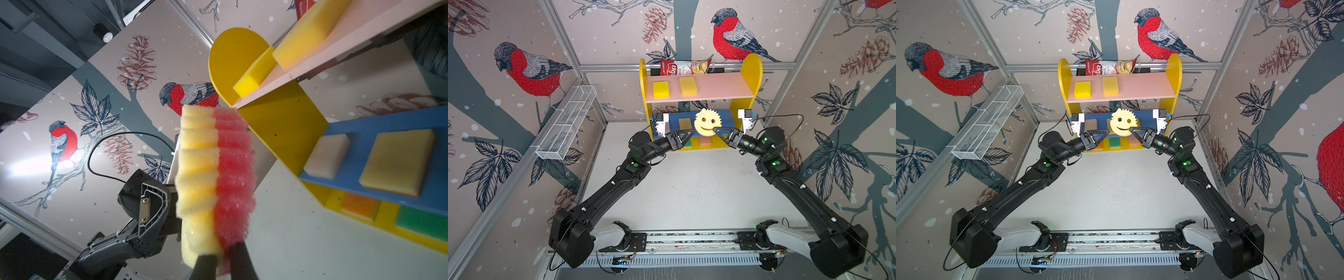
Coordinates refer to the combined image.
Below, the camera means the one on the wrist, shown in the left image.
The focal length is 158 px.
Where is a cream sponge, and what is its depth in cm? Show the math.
Location: (325, 155)
Endpoints: (317, 177), (338, 134)
Span in the image = √((338 - 317)² + (177 - 134)²) = 48 px
True span ≈ 11.7 cm
Depth = focal length · true span / span in the image = 158 · 11.7 / 48 = 38.5 cm
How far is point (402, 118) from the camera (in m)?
0.331
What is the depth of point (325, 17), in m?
0.178
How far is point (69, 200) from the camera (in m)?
0.647
